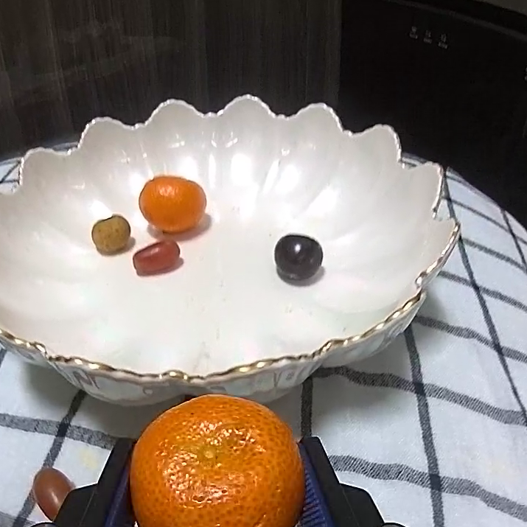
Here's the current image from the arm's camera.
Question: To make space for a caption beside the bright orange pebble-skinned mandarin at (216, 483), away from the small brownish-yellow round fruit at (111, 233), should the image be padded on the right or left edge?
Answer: right

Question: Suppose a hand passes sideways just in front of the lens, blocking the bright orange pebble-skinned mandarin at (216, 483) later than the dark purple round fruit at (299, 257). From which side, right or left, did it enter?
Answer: right

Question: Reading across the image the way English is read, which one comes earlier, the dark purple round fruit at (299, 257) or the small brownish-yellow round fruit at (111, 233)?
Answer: the small brownish-yellow round fruit

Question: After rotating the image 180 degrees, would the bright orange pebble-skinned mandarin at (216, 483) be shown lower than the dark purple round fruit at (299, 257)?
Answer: no

